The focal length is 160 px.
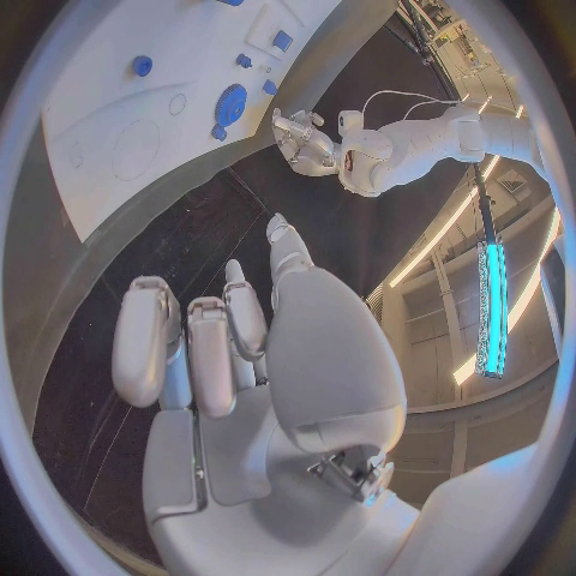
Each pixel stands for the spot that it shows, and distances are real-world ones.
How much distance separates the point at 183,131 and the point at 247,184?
87.7cm

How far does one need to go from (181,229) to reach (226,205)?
27.5 centimetres

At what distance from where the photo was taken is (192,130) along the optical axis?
0.169m

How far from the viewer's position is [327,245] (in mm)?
1161

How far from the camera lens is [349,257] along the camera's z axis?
3.928 feet

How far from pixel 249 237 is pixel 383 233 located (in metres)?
0.943

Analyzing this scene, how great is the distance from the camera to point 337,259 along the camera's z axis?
122.7cm

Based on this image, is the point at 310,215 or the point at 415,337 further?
the point at 415,337

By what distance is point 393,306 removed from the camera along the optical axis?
75.07 inches

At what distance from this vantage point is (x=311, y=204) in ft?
3.281

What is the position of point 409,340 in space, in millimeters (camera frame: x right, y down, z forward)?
(2027, 680, 2073)

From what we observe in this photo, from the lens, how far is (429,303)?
1.984 metres

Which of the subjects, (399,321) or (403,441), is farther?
(399,321)

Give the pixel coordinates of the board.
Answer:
[133, 108]

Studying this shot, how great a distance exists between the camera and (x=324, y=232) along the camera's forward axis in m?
1.103

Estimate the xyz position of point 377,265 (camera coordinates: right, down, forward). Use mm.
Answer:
(778, -141, 1201)

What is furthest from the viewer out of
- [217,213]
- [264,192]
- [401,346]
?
[401,346]

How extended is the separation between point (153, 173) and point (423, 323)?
304.0 cm
